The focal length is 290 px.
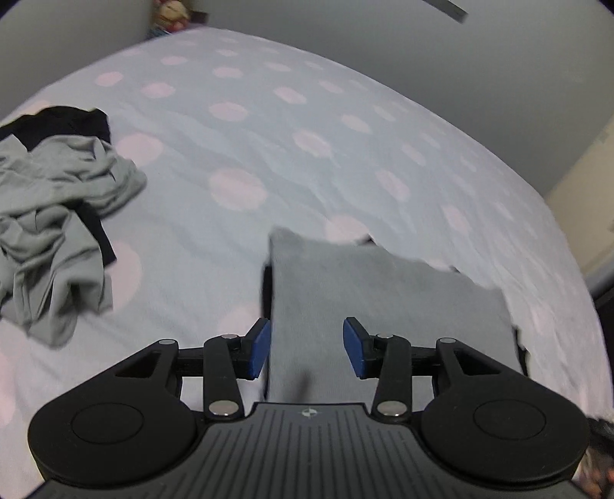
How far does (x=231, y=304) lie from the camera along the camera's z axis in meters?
0.24

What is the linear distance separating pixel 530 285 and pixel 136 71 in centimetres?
89.6

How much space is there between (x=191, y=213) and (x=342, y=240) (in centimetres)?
16.7

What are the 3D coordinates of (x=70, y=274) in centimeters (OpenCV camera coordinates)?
(-17.9, 1.3, 15.6)

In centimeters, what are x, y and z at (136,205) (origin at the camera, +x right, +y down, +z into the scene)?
(-17.7, -5.2, 24.8)

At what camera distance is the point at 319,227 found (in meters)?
0.32

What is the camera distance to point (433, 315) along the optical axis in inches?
12.41

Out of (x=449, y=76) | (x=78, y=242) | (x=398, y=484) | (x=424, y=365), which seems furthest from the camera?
(x=449, y=76)

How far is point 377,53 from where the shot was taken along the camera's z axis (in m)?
0.89

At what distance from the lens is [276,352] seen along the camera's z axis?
0.23 m

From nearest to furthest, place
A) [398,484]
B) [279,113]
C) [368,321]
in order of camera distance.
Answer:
[398,484] → [368,321] → [279,113]

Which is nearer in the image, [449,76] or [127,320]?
[127,320]

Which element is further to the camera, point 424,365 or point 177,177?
point 177,177

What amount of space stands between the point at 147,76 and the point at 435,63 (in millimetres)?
997

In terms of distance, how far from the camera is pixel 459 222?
0.45 m

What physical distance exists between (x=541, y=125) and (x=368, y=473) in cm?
147.6

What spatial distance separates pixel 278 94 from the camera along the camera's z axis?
1.606 feet

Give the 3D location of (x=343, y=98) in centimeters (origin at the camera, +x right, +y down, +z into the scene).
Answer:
(7.3, -36.6, 58.8)

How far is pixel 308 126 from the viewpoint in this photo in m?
0.45

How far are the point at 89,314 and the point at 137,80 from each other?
45.6 cm

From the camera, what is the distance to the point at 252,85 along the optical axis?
1.585ft

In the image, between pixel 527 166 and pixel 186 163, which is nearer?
pixel 186 163

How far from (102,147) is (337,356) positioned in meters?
0.33
